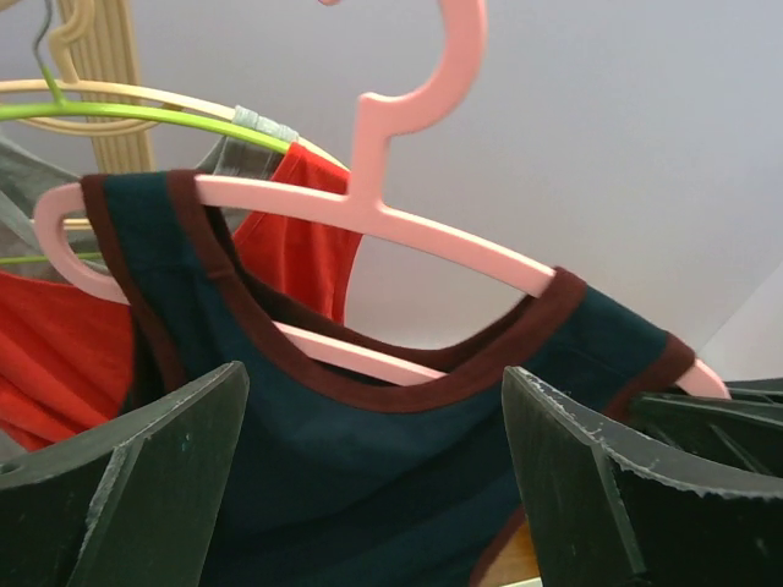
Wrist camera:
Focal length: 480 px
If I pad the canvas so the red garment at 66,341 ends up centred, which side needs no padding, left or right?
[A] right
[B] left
[A] right
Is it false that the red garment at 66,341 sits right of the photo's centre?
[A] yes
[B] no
[A] yes
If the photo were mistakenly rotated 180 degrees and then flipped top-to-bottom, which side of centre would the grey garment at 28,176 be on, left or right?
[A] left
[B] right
[B] right
